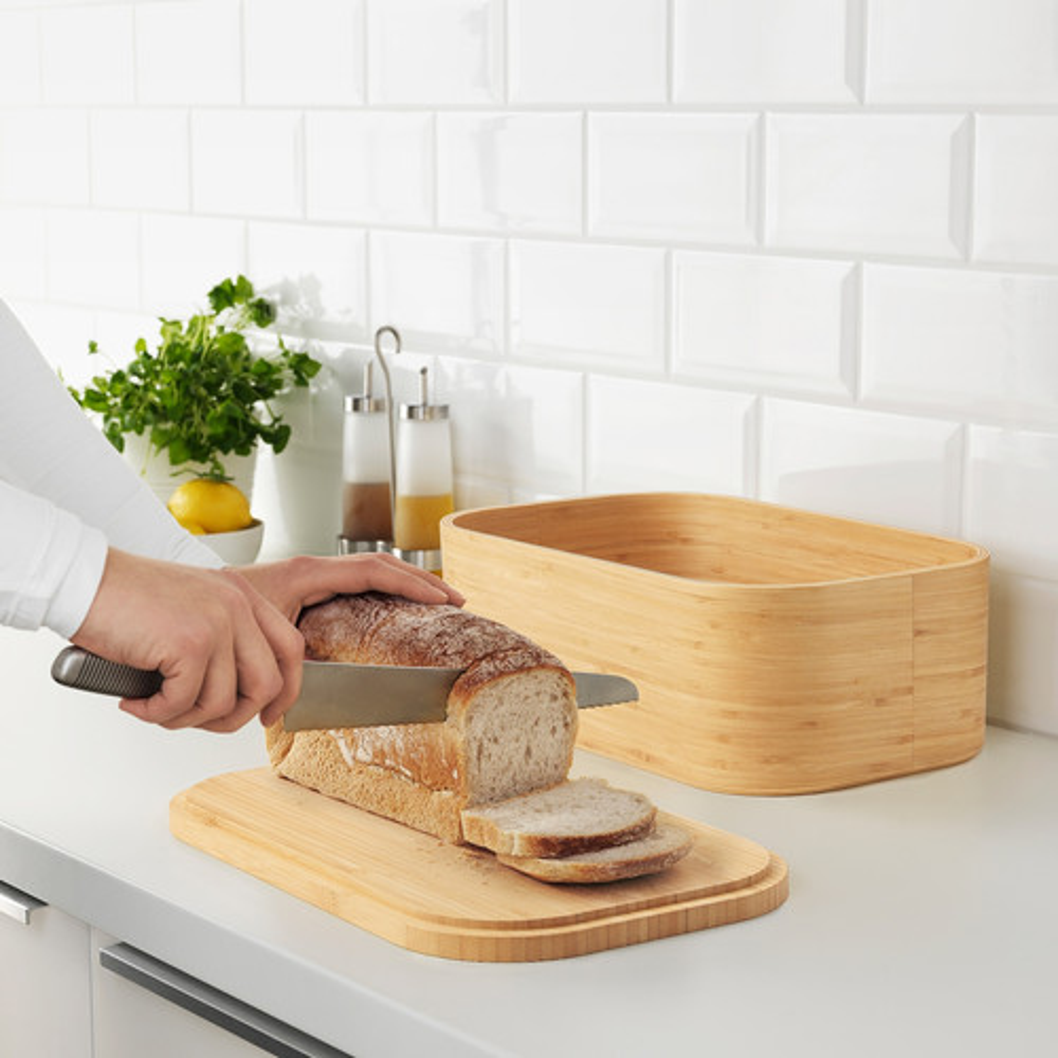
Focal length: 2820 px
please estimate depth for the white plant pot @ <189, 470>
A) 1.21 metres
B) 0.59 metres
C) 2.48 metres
C)
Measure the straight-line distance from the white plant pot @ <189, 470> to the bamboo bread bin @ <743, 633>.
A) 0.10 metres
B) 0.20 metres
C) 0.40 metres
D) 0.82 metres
D)
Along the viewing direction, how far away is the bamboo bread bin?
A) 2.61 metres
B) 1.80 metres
B)
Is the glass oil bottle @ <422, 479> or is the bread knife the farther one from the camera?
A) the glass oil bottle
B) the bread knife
A)
